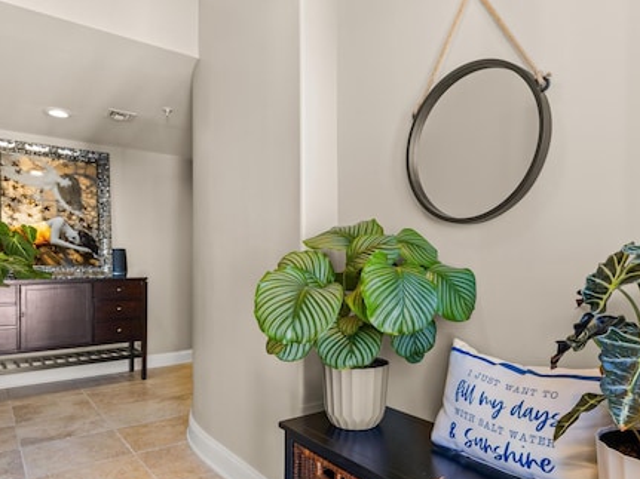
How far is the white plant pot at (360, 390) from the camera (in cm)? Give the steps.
Edge pixels: (357, 367), (357, 431)
Actual size ≈ 19.9 cm
Size in pixels = 431 - 367 = 64 px
Focal length ≈ 460 px
Depth = focal length · actual size / size in pixels = 460 · 19.9 / 64 = 143.0 cm
